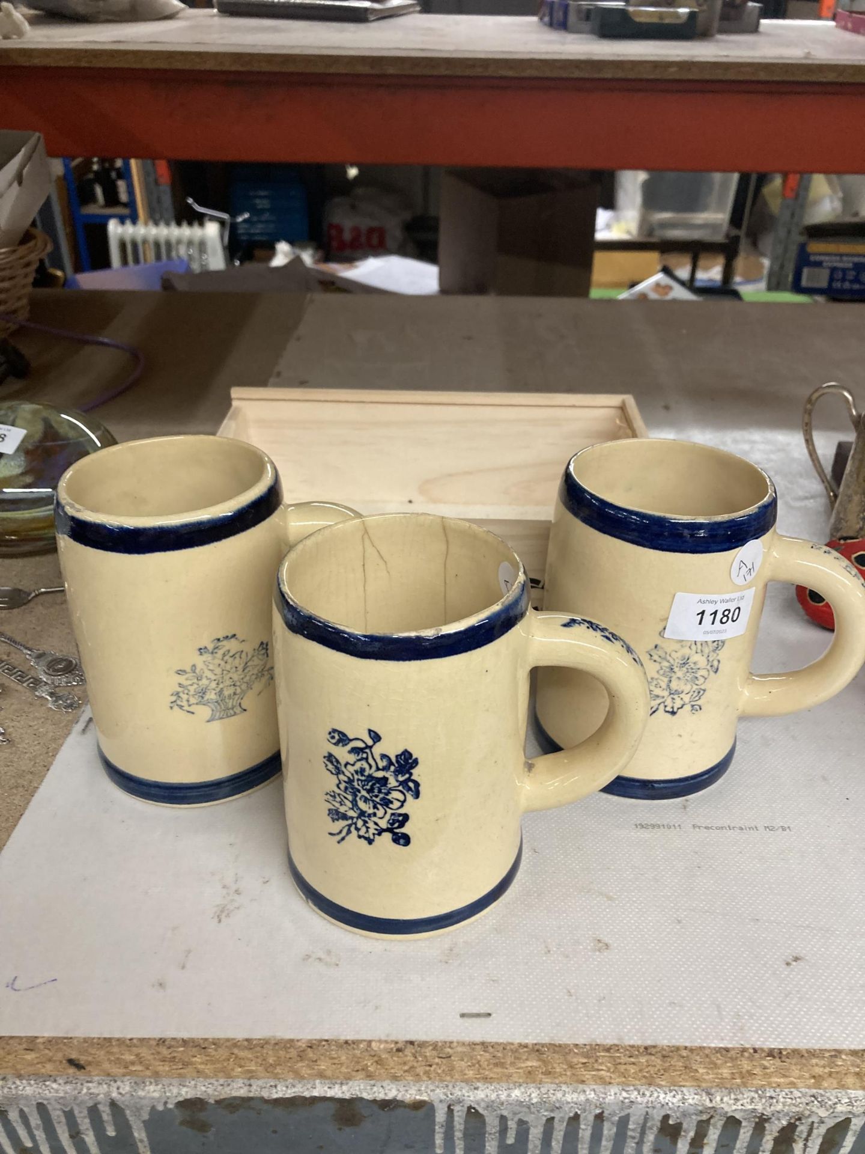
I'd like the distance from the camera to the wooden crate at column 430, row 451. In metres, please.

It's 0.981 m away.

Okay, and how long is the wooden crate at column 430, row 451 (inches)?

I make the wooden crate at column 430, row 451 about 11.7 in.

